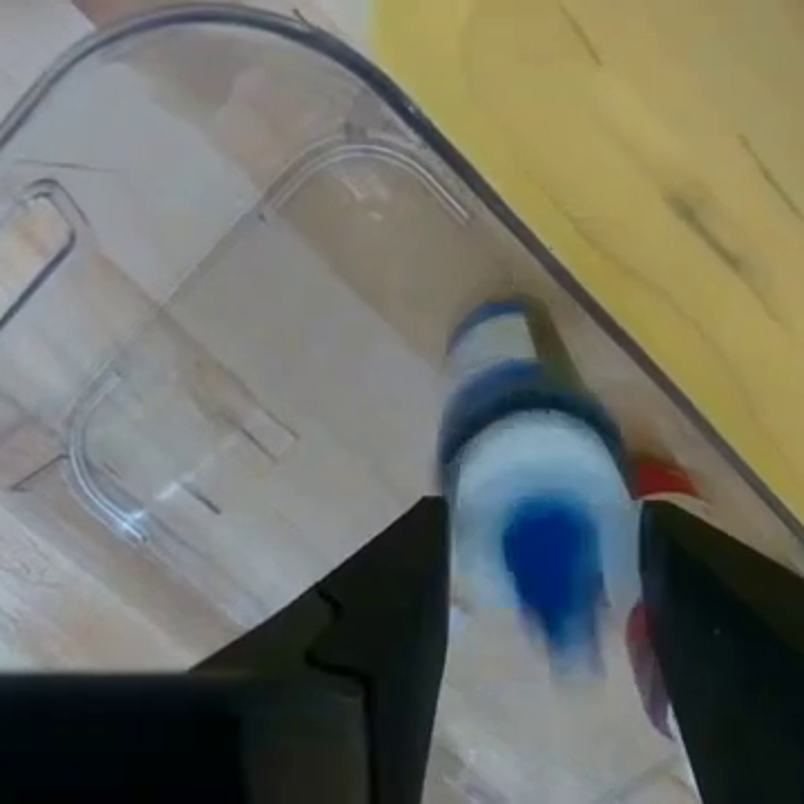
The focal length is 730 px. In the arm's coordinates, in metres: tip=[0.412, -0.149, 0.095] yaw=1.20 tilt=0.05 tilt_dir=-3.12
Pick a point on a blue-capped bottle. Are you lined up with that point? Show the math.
Blue-capped bottle: at (528, 496)
Spot straight below the gripper: (550, 529)
Gap right in the image: about -0.004 m
Gap up in the image: about 0.009 m
Image right, in the arm's axes = (cos(yaw), sin(yaw)) = (cos(1.20), sin(1.20)) = (0.362, 0.932)
Image up, in the arm's axes = (-sin(yaw), cos(yaw)) = (-0.932, 0.362)
Move = gap right * image right + gap up * image up = -0.004 * (0.362, 0.932) + 0.009 * (-0.932, 0.362) = (-0.010, 0.000) m
Target = tip + move = (0.412, -0.149) + (-0.010, 0.000) = (0.402, -0.149) m
Length of the move = sqrt((-0.010)^2 + 0.000^2) = 0.010 m
Lined up (within 0.02 m)? 0.010 < 0.02, so yes
